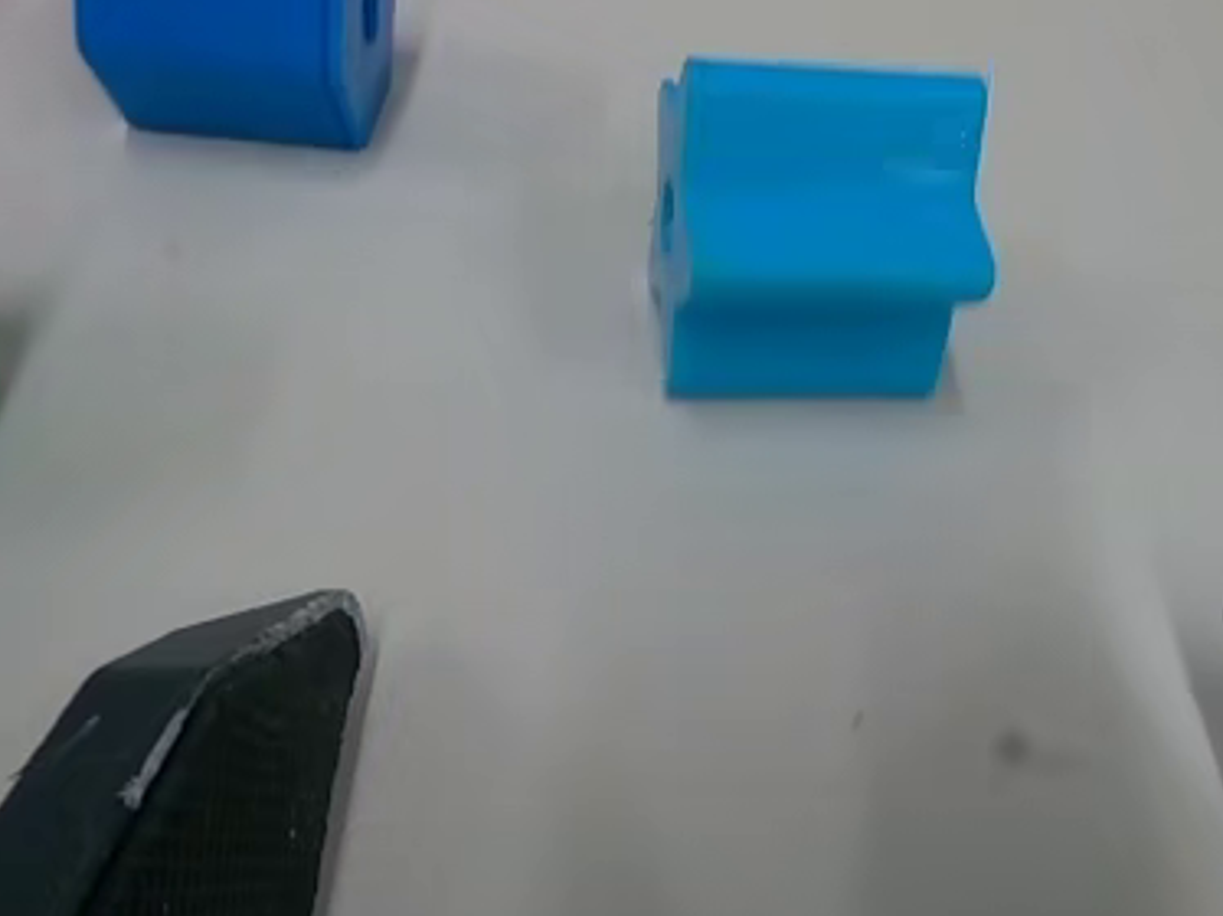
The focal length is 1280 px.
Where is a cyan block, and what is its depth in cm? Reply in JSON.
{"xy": [822, 230], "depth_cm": 12.5}
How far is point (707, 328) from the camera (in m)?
0.128
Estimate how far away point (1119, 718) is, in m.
0.113
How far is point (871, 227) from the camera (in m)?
0.125
